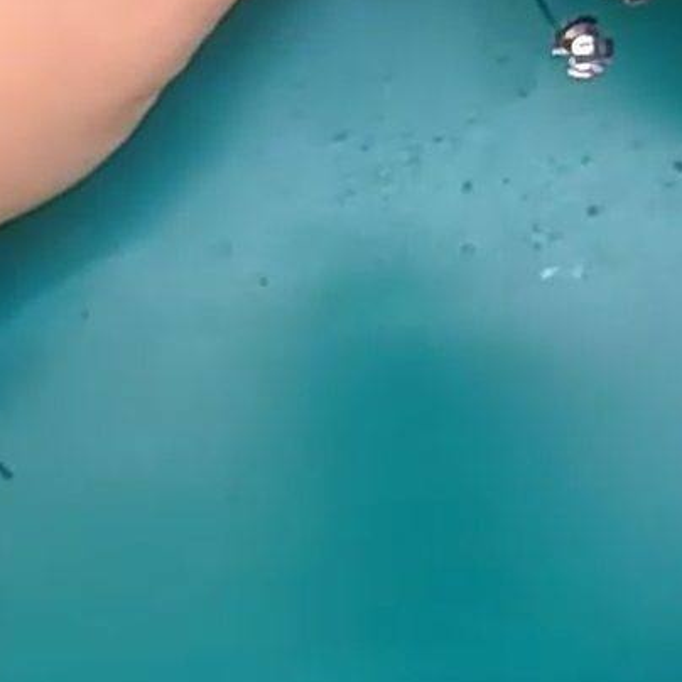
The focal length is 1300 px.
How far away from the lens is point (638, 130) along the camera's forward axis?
9.09 inches

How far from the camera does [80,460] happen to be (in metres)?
0.231

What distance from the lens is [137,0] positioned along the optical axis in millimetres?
163

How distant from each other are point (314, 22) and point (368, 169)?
0.028 m

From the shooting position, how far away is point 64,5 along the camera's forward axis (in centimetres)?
15.8

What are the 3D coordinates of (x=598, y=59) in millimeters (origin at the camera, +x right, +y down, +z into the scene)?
(46, -50, 230)

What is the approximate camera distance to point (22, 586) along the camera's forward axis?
0.235 metres

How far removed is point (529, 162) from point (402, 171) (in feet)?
0.075

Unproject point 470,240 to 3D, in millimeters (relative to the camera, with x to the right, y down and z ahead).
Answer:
(23, -18, 230)

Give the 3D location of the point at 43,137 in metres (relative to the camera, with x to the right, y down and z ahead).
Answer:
(-0.039, -0.026, 0.167)

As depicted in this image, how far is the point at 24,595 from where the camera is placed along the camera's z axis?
23.5 cm

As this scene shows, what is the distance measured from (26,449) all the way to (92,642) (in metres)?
0.040

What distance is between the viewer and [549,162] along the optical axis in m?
0.231

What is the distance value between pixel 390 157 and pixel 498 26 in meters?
0.031

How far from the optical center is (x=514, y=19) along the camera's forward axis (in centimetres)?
23.0

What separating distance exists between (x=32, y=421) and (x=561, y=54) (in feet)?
0.373

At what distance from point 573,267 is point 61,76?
105mm

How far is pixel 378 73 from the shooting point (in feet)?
0.750
